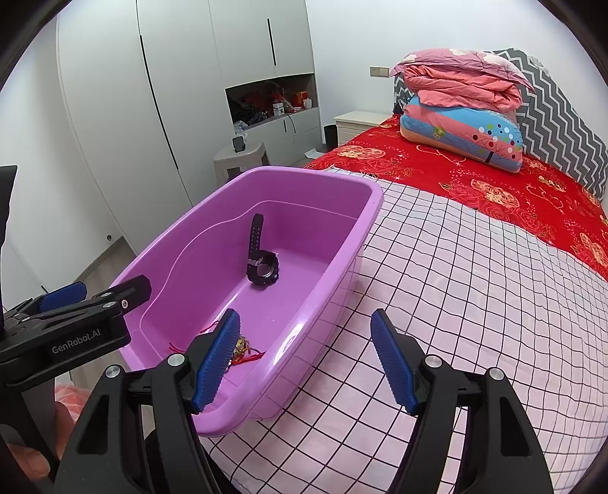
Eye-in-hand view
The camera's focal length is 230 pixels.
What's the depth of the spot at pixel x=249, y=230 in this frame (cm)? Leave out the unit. 43.2
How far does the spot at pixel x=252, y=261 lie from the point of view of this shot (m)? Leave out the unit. 0.412
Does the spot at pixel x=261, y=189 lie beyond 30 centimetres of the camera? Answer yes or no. Yes.
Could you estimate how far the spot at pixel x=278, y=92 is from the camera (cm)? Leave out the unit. 188.1
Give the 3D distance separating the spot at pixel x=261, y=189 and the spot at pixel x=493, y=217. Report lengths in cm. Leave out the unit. 65.9
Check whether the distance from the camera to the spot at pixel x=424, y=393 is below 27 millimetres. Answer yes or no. No.
